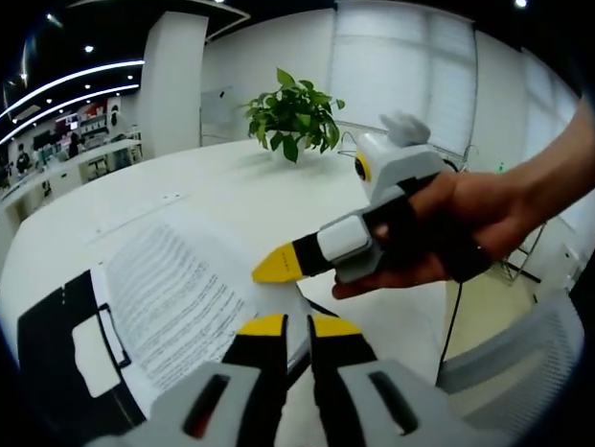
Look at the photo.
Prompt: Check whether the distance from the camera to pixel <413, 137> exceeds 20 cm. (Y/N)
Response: N.

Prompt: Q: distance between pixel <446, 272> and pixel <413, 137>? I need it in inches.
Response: Straight line: 4.3 in.

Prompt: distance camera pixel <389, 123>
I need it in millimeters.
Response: The camera is 140 mm from pixel <389, 123>.

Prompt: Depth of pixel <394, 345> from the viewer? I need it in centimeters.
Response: Roughly 17.6 cm from the viewpoint.

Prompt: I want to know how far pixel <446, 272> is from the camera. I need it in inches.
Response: The camera is 4.8 in from pixel <446, 272>.

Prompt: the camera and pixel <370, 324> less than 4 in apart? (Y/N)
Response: N.

